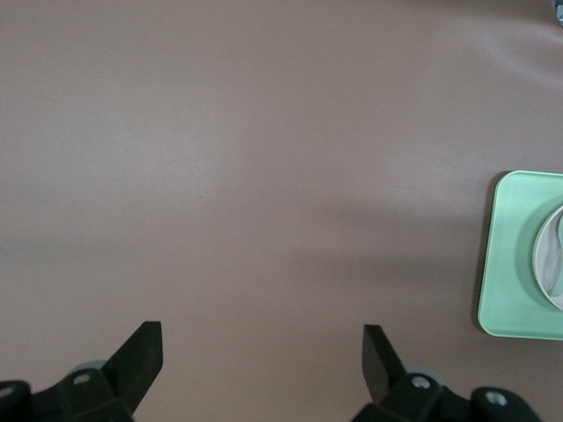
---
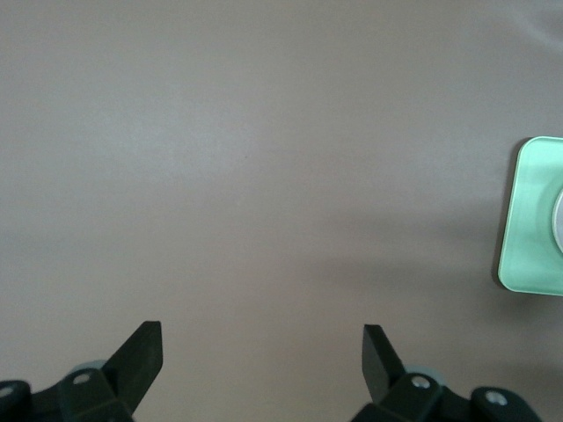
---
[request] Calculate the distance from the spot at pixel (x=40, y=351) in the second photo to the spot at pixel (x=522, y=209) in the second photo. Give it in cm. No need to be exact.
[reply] 89 centimetres
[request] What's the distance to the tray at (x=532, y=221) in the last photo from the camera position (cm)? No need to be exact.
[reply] 58 centimetres
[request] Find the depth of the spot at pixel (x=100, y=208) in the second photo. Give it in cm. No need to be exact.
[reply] 59 centimetres
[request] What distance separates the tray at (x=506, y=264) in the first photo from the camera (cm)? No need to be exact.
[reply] 54 centimetres
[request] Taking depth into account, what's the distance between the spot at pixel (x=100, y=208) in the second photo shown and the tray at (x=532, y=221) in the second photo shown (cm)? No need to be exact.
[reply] 74 centimetres
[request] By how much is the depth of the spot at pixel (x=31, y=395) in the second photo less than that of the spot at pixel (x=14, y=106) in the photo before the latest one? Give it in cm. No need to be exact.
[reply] 39 centimetres
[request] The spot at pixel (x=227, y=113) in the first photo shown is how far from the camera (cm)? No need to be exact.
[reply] 51 centimetres
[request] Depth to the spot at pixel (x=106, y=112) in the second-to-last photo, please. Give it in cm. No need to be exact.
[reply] 50 centimetres
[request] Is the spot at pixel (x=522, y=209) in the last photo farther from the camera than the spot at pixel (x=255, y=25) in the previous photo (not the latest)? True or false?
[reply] True
